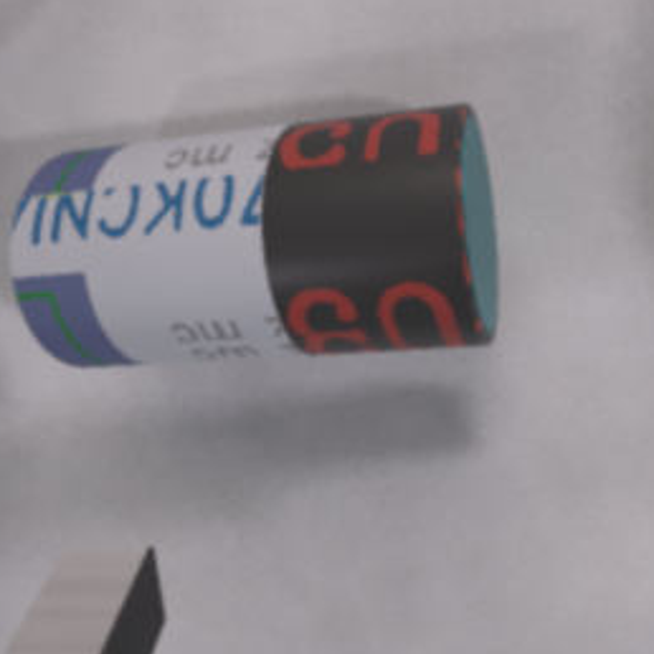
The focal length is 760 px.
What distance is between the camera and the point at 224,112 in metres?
0.13

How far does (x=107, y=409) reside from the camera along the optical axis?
0.487 ft

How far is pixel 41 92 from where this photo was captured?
13.6 centimetres

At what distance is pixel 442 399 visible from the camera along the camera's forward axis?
127mm

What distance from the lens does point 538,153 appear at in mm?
111

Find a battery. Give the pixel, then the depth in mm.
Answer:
(262, 244), 94 mm

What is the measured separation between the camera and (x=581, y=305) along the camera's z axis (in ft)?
0.38

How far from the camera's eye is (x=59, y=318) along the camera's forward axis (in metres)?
0.11

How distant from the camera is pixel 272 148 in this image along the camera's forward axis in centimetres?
9.8
